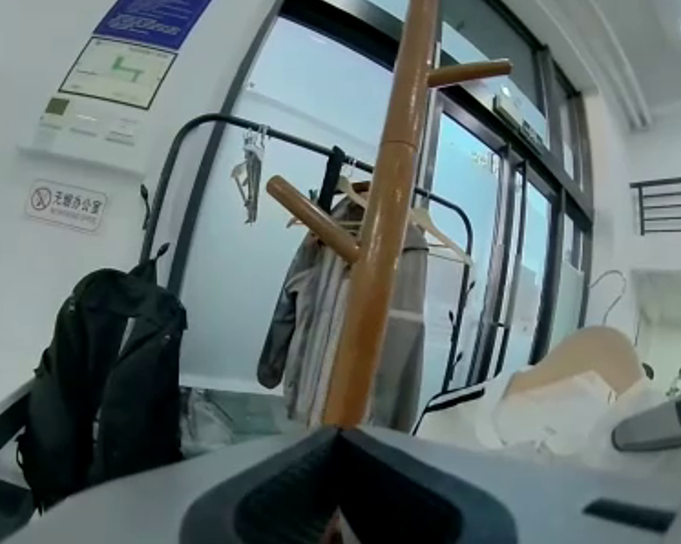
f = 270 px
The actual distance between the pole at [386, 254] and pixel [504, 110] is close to 219.5cm.
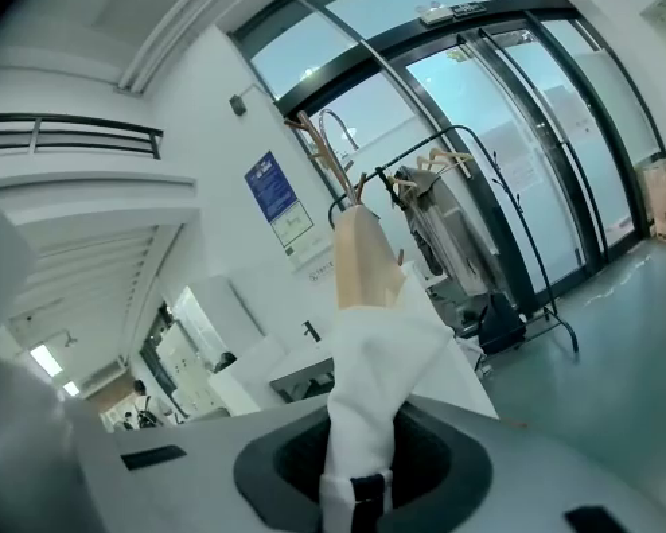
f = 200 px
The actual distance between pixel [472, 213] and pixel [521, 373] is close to 120.6cm.
